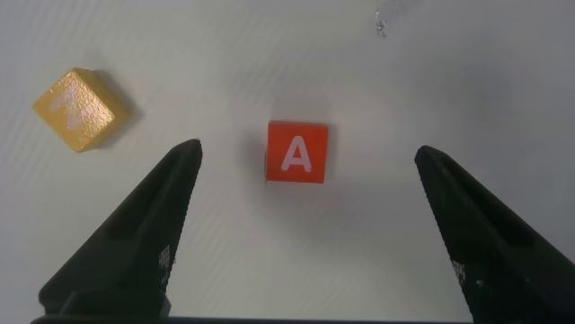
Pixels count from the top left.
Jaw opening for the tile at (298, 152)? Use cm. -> 2.9cm.
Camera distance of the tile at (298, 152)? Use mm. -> 144mm.
